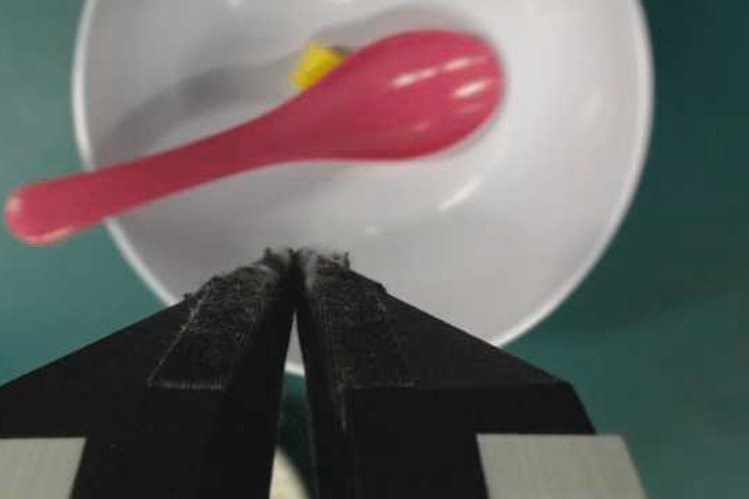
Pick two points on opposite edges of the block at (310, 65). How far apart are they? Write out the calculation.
Physical span: about 1.6 cm
Edge pixels: (292, 80), (331, 49)
Span in the image = sqrt((331 - 292)^2 + (80 - 49)^2) = 50 px
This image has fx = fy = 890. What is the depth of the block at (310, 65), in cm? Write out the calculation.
Distance = focal length * physical span / span in the image = 890 * 1.6 / 50 = 28.5 cm
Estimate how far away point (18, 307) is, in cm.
34.2
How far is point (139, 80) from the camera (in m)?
0.275
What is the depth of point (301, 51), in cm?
29.5
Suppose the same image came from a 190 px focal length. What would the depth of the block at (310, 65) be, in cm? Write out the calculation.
Distance = focal length * physical span / span in the image = 190 * 1.6 / 50 = 6.1 cm
